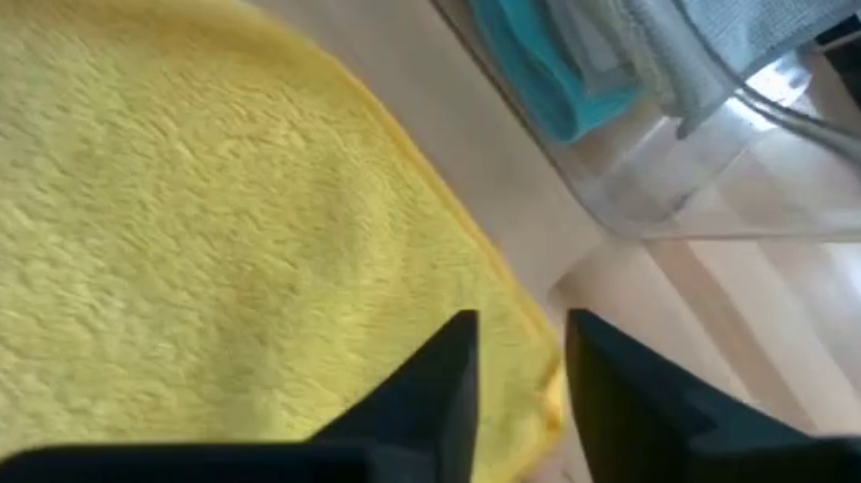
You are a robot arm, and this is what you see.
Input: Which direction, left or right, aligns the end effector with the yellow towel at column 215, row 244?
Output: left
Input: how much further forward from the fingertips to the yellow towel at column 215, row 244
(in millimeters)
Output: 38 mm
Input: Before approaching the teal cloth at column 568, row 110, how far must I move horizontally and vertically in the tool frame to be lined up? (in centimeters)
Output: right: 1.9 cm, then up: 3.5 cm
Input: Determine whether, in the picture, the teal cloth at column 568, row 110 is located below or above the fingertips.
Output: above
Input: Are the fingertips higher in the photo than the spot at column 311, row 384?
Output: yes
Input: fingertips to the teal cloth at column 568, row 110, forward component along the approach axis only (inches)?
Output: 3.2 in
